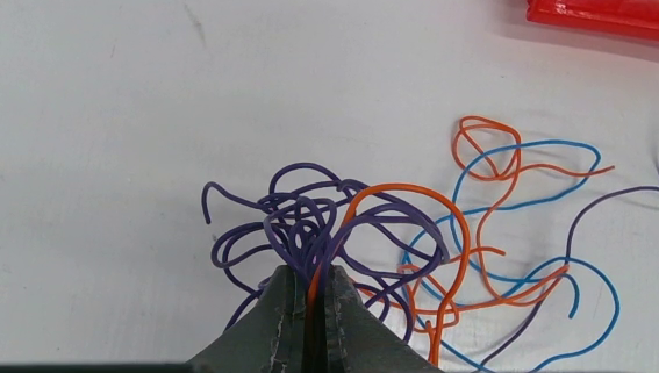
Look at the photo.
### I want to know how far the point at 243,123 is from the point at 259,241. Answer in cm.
6

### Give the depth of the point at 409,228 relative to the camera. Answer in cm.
26

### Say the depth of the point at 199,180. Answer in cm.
26

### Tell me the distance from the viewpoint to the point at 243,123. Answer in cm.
27

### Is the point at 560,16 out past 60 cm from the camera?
No.

